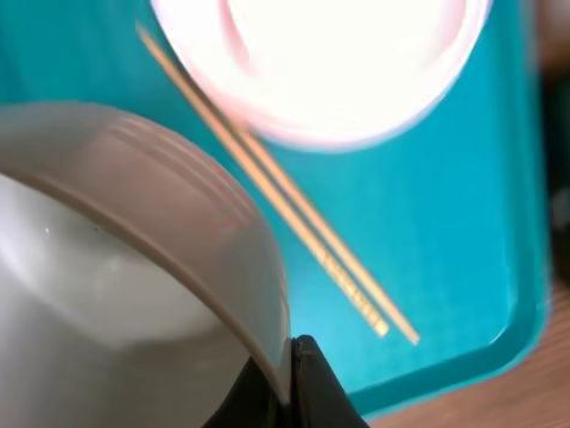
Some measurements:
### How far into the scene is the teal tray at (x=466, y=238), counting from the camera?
10.5 inches

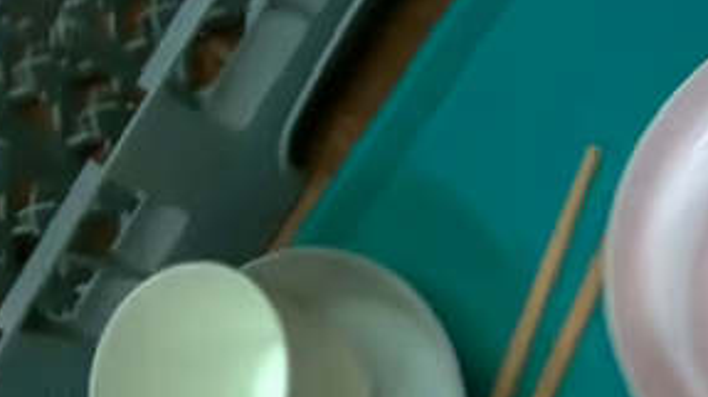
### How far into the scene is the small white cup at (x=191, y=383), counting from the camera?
9.7 inches

